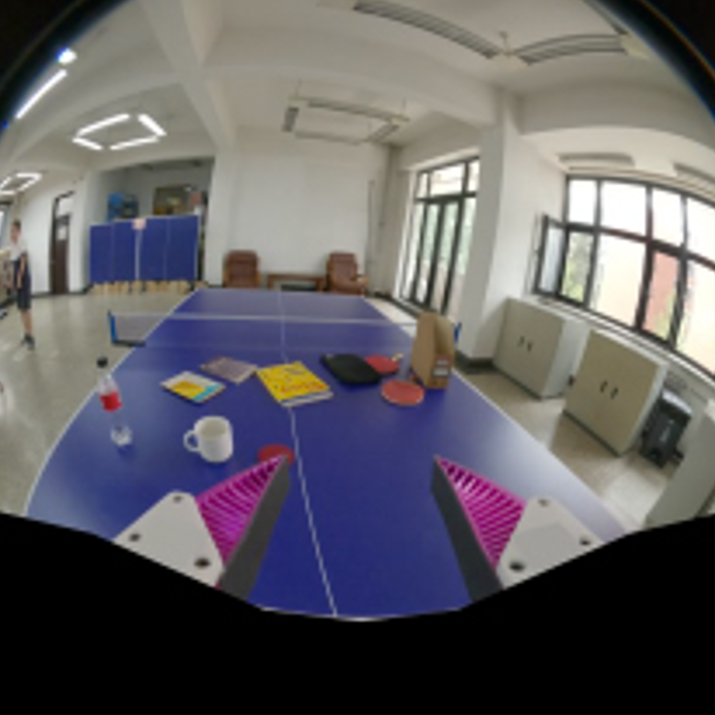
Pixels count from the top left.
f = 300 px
Operator: Say how far the red plate seen at (404, 393) is from the blue ping-pong table seen at (338, 480). Measure in millimeters. Roughly is fine.
Robot: 500 mm
Operator: Say how far the yellow book seen at (293, 383) is from the brown paper bag seen at (432, 345). Measure in millimeters. Roughly is fine.
Robot: 543 mm
Operator: Say how far the spot at (439, 522) is from the spot at (359, 102). Measure in millimeters. Roughly is fine.
Robot: 5292 mm
Operator: Say how far the spot at (230, 473) is from the spot at (511, 373). Measure in millimeters. Roughly is fine.
Robot: 3434 mm
Operator: Say how far the spot at (216, 164) is from the spot at (390, 140). Measure in millimeters. Roughly is fine.
Robot: 3737 mm
Operator: what's the gap in depth from the spot at (230, 473) to the yellow book seen at (293, 383)
Measure in millimeters. Roughly is fine.
Robot: 428 mm
Operator: Estimate how far from the lens the spot at (511, 373) is. Measure in millimeters. Roughly is fine.
Robot: 3308 mm
Operator: the depth at the blue ping-pong table seen at (338, 480)? Measure in millimeters. Roughly is fine.
Robot: 667 mm
